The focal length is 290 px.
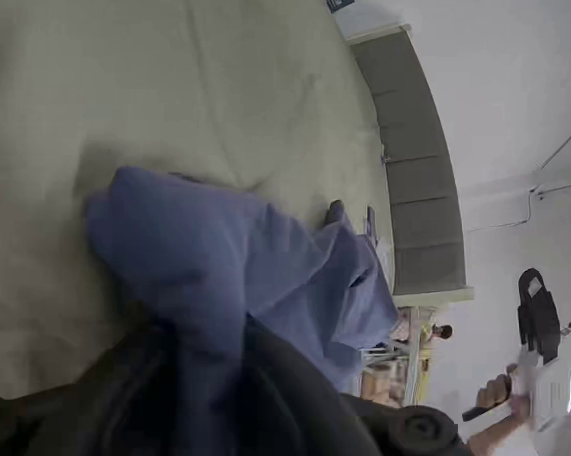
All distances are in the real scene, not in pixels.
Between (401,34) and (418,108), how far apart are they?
41.0 cm

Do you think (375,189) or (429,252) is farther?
(429,252)

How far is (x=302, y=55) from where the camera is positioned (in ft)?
1.129

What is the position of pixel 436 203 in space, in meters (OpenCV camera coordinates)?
(0.552, -0.072, 0.983)

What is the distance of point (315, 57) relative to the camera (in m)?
0.411

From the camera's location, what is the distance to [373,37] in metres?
1.162

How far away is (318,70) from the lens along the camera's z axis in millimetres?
416

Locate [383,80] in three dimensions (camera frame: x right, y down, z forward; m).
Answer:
(0.452, -0.602, 1.109)

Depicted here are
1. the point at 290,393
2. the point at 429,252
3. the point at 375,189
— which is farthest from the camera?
the point at 429,252

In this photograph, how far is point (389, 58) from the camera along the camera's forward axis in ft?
3.644

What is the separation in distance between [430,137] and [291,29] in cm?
89.5

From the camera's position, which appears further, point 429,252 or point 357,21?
point 357,21

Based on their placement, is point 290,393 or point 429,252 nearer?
point 290,393

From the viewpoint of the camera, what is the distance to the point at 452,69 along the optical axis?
4.885 ft

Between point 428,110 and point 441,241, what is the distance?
50.1cm

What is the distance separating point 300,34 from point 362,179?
374 mm

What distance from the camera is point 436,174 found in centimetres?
99.2

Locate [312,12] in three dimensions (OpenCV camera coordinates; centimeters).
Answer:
(8.3, -43.7, 49.3)

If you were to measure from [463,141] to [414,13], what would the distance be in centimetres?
116.0

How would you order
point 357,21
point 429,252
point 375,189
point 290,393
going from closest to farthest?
1. point 290,393
2. point 375,189
3. point 429,252
4. point 357,21

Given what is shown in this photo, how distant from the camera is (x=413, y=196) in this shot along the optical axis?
101.6 cm

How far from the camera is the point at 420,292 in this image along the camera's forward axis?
963mm

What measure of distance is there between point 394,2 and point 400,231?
1.005 metres
